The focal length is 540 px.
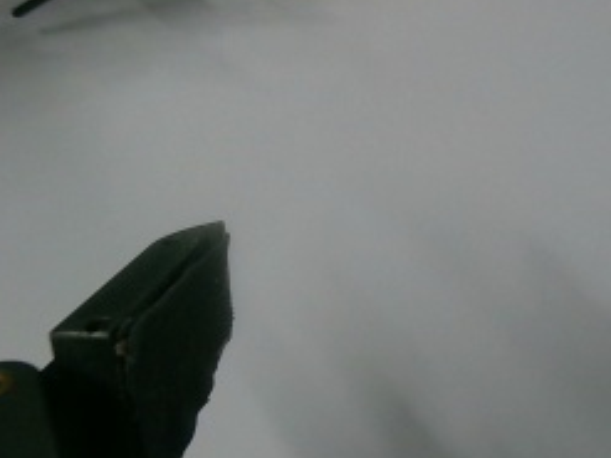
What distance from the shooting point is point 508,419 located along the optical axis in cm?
16.1

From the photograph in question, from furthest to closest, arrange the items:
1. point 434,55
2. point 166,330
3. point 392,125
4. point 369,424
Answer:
point 434,55 > point 392,125 > point 369,424 > point 166,330

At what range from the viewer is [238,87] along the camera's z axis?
293mm

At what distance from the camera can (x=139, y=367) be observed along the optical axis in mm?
68

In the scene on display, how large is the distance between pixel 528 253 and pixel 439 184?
1.92 inches

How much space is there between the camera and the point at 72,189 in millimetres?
276

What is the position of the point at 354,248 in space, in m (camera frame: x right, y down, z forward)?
(0.020, 0.008, 0.214)

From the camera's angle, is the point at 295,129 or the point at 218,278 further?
the point at 295,129

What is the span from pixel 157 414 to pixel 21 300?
0.642ft

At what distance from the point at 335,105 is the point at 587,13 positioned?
0.143 m

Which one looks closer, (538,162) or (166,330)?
(166,330)

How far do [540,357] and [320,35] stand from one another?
0.704 feet

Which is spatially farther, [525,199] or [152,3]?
[152,3]

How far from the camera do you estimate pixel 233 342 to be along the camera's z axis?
0.203m

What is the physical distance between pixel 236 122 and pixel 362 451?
17.2 cm

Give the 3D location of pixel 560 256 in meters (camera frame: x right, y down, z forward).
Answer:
(0.095, 0.010, 0.189)

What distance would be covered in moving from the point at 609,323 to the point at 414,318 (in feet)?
0.220

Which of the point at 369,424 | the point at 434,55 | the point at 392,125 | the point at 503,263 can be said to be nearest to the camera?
the point at 369,424

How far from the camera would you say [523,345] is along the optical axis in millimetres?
174

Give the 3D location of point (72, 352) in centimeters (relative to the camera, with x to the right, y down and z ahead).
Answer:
(-2.7, 1.4, 6.7)

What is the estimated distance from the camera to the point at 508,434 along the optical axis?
0.159 meters

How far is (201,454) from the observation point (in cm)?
18.2

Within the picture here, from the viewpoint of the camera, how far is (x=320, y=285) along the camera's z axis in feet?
0.684
